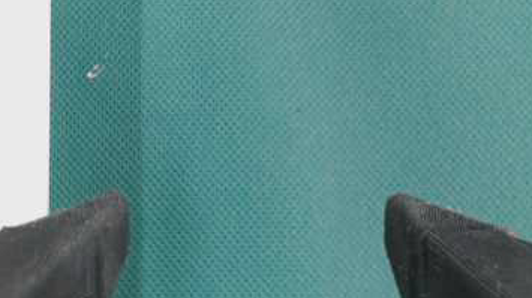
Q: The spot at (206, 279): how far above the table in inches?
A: 0.0 inches
